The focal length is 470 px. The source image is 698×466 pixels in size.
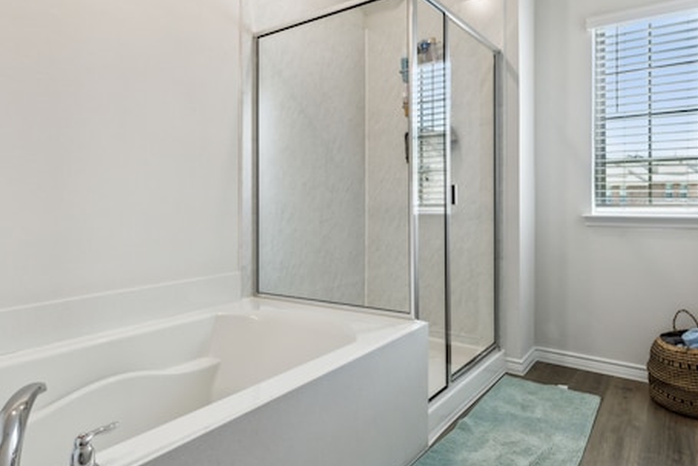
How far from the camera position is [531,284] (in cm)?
287

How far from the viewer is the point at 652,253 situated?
2.51m

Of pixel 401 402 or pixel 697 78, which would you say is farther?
pixel 697 78

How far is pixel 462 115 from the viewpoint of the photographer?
2.46 meters

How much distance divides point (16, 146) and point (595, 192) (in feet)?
9.21

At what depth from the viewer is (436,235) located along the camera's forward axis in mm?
2270

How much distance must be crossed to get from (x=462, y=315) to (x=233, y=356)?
3.87 ft

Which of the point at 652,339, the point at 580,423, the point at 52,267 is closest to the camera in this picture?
the point at 52,267

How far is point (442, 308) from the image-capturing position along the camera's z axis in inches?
91.7

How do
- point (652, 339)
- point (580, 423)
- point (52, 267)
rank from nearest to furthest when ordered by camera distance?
point (52, 267) → point (580, 423) → point (652, 339)

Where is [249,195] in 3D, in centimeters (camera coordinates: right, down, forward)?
(-49, -19, 237)

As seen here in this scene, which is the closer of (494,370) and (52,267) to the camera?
(52,267)

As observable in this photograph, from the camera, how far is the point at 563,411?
2.23 metres

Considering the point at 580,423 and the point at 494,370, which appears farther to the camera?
the point at 494,370

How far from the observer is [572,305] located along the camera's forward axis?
2804mm

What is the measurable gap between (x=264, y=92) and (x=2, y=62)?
3.66ft

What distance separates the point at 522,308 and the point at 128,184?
217 cm

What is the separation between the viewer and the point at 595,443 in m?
1.96

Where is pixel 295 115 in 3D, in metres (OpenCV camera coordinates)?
(-0.29, -0.66, 2.58)

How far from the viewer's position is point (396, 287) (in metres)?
2.22

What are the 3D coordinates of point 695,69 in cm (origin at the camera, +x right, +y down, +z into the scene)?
(189, -89, 235)

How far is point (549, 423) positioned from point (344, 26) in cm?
227

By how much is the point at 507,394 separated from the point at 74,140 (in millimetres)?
2268
